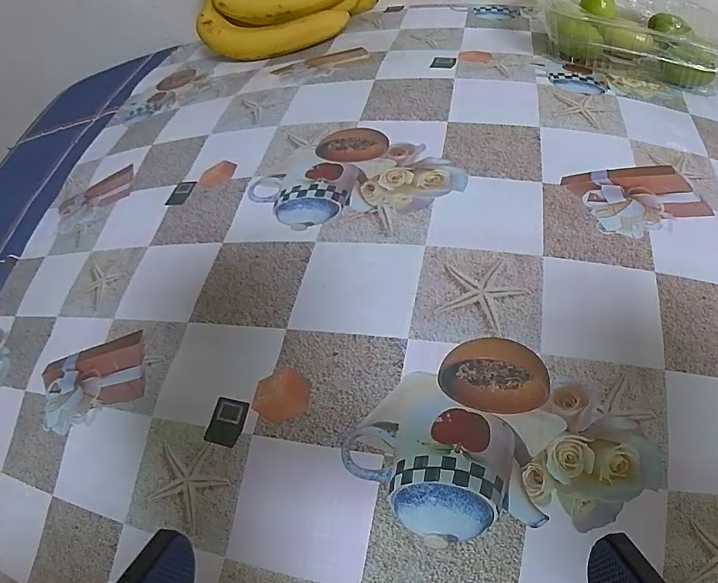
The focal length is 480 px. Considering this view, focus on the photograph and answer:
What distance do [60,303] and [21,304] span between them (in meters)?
0.060

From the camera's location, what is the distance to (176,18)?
0.548 m

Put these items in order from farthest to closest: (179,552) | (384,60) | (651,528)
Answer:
(384,60)
(651,528)
(179,552)

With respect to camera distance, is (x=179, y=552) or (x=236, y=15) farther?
(x=236, y=15)

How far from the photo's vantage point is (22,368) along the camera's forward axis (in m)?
0.294

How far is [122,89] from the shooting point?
53.6cm

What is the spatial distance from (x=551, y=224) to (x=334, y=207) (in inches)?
5.27

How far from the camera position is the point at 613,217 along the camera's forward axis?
0.848ft

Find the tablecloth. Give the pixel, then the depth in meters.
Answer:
(300, 282), 0.274 meters

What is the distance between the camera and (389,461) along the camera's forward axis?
0.661 feet

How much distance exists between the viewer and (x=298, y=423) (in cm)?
22.2

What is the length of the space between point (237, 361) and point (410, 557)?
137mm

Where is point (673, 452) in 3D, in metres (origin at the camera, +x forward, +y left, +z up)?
(0.176, -0.146, -0.068)

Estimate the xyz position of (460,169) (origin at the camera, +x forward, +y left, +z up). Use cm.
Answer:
(30.3, -6.5, 8.3)

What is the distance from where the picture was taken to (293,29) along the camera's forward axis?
444 millimetres

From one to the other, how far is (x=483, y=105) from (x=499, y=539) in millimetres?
302

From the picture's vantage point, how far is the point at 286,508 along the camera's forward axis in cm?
19.9

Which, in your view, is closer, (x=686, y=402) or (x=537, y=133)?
(x=686, y=402)
